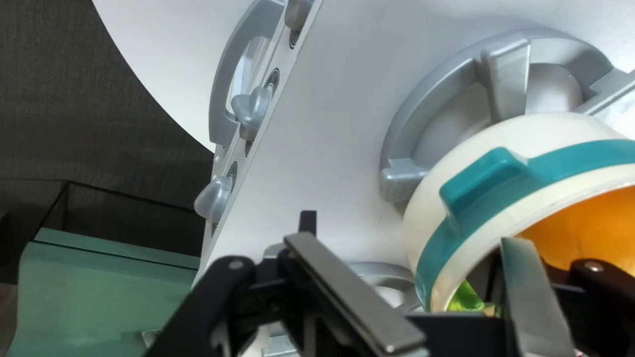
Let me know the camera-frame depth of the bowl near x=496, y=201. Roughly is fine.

About 13 cm from the camera.

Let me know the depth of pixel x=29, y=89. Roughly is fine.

About 127 cm from the camera.

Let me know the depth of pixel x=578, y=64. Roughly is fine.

About 18 cm from the camera.

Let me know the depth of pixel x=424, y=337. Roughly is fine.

About 7 cm from the camera.

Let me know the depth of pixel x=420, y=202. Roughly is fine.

About 17 cm from the camera.

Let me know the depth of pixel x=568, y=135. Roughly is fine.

About 14 cm from the camera.

